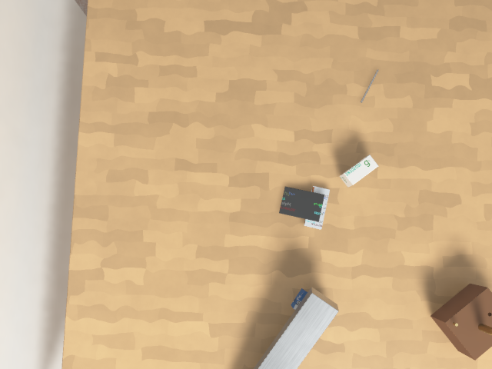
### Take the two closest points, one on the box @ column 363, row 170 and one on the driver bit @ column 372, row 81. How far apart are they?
111 mm

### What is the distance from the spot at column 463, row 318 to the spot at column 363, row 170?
314 mm

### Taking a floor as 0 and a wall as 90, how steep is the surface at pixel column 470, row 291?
90 deg

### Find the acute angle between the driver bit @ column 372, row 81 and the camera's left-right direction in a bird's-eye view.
62 deg

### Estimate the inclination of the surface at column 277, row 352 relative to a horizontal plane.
13 deg

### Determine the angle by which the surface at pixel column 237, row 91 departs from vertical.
90 deg

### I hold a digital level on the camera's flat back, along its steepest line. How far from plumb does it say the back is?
84 deg

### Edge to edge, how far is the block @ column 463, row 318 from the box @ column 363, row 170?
286 mm

